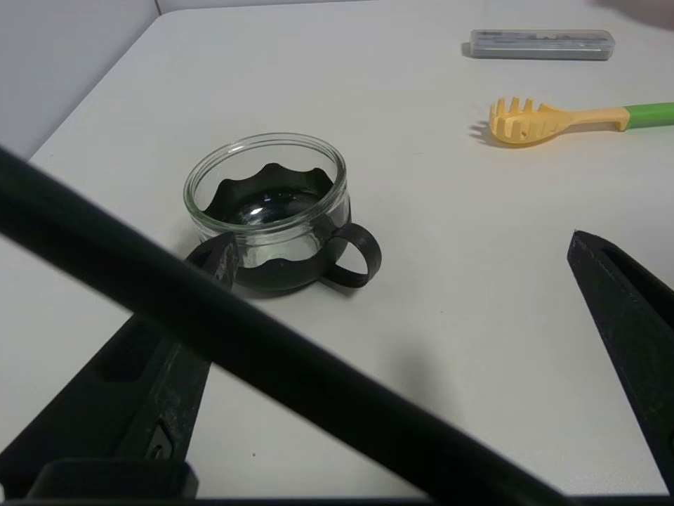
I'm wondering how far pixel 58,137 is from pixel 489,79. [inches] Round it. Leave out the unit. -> 14
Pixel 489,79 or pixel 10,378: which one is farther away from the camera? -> pixel 489,79
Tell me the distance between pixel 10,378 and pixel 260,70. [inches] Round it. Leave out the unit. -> 13
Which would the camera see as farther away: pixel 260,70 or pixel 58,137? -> pixel 260,70
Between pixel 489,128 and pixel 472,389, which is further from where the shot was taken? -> pixel 489,128
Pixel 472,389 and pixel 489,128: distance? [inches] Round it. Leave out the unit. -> 8
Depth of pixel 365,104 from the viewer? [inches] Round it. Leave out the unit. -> 14
